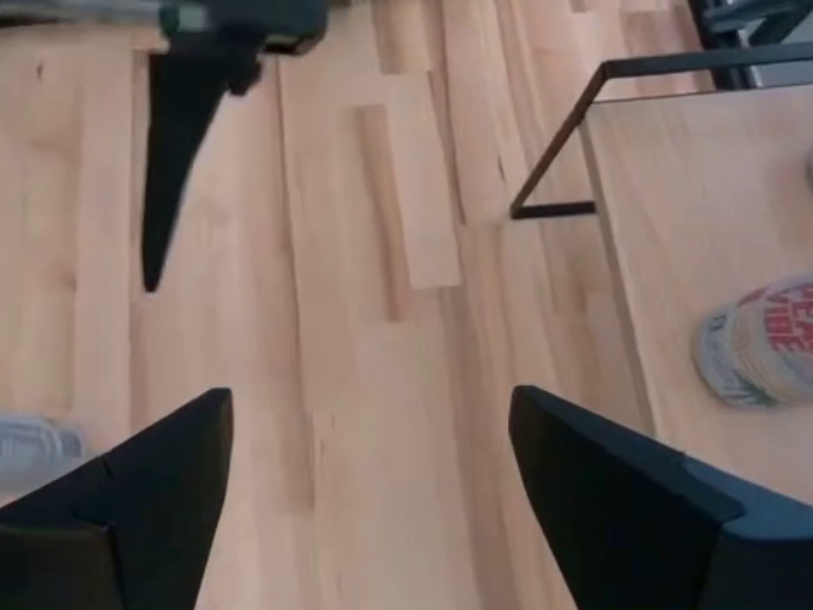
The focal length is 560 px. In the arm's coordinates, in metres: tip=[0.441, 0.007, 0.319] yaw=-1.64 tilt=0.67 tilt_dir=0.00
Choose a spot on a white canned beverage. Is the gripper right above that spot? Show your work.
White canned beverage: at (784, 345)
Where the gripper would land: (365, 470)
Gap right in the image: about 0.169 m
Gap up in the image: about 0.040 m
Image right, in the arm's axes = (cos(yaw), sin(yaw)) = (cos(-1.64), sin(-1.64)) = (-0.069, -0.998)
Image up, in the arm's axes = (-sin(yaw), cos(yaw)) = (0.998, -0.069)
Move = gap right * image right + gap up * image up = 0.169 * (-0.069, -0.998) + 0.040 * (0.998, -0.069) = (0.028, -0.171) m
Goal = tip + move = (0.441, 0.007) + (0.028, -0.171) = (0.469, -0.164) m
Length of the move = sqrt(0.028^2 + (-0.171)^2) = 0.173 m
Lined up (within 0.02 m)? 0.173 >= 0.02, so no
